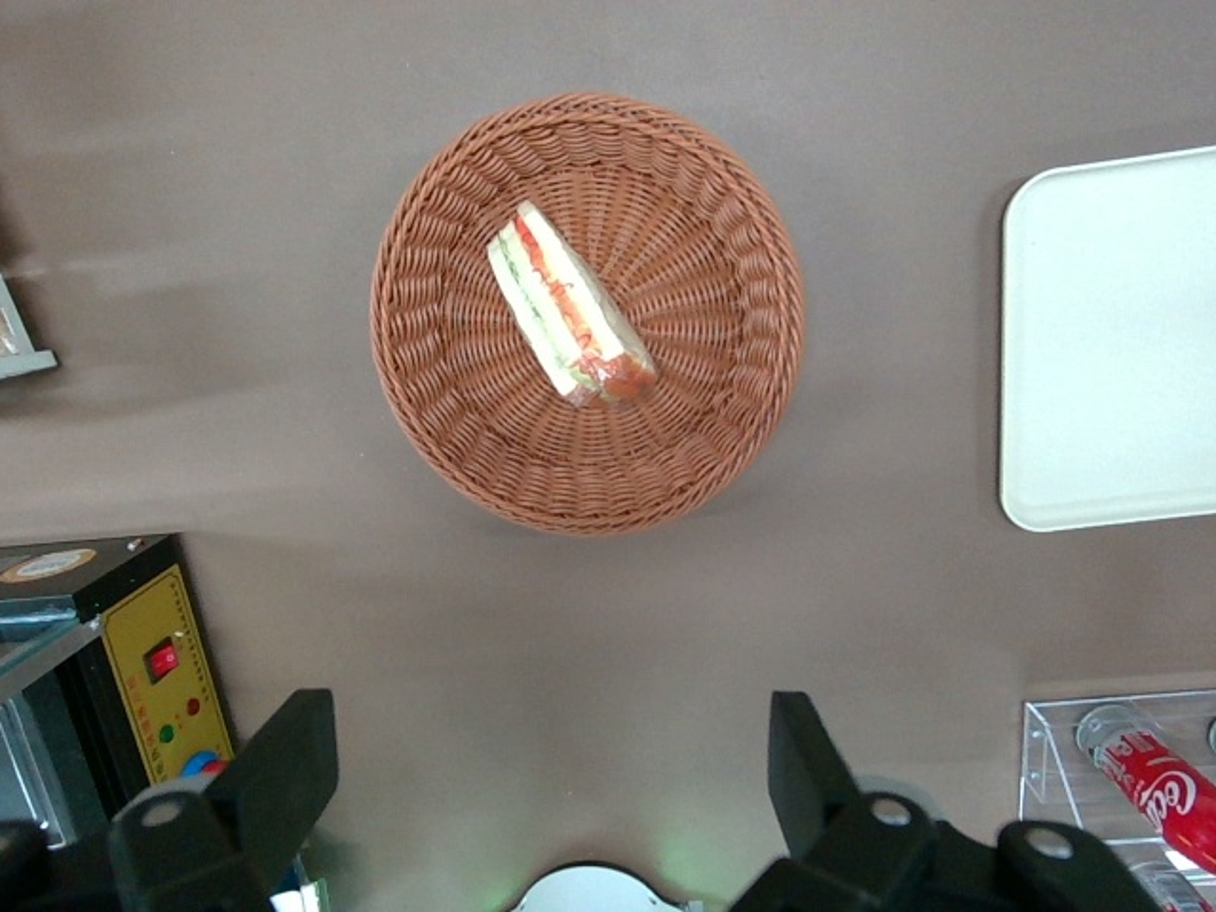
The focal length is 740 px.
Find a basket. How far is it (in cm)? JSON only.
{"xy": [724, 379], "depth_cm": 53.8}
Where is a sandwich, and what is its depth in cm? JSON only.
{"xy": [567, 304], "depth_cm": 44.5}
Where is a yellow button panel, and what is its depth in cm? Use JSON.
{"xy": [152, 665], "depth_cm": 56.4}
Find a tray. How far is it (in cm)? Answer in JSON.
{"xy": [1114, 344], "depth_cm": 53.4}
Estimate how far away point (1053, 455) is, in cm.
55.8
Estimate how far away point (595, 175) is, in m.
0.507
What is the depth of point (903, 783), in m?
0.643
